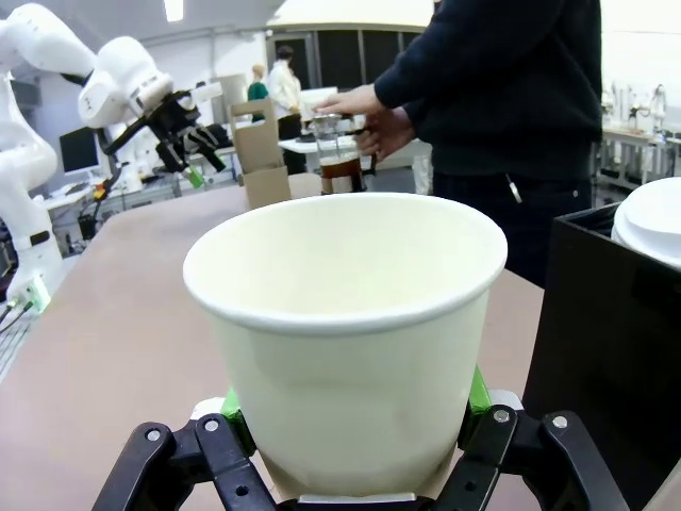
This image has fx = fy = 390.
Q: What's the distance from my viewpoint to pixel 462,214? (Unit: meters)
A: approximately 0.11 meters
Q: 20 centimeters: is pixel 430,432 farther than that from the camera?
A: no
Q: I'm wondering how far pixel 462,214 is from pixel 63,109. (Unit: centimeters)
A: approximately 687 centimeters
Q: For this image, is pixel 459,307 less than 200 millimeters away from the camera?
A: yes
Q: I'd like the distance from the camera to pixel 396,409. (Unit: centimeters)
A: approximately 8 centimeters
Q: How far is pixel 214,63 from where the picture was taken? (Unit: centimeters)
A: approximately 559 centimeters
